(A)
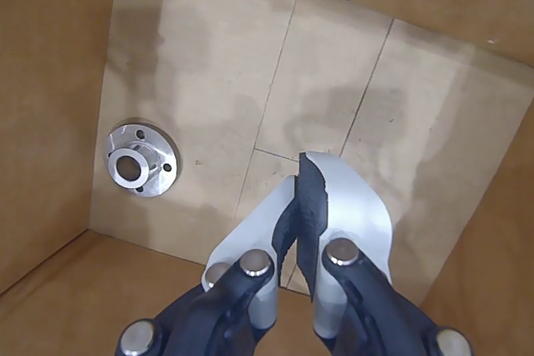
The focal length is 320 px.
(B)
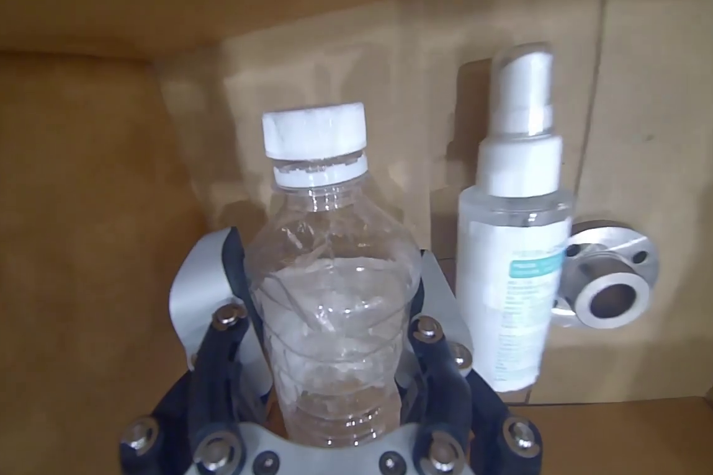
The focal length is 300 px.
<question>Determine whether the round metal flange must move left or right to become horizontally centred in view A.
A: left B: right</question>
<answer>B</answer>
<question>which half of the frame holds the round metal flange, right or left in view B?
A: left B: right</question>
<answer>B</answer>
